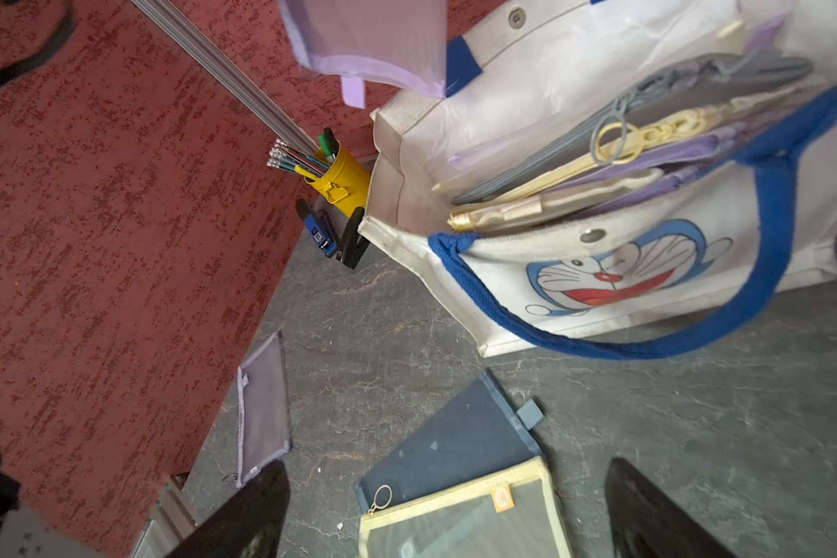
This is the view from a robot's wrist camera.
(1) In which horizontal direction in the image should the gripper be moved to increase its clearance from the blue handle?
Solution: Left
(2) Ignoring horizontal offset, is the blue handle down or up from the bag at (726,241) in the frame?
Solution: Up
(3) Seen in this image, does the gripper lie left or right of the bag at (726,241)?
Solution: Left
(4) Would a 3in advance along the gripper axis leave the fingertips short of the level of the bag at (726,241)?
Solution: Yes
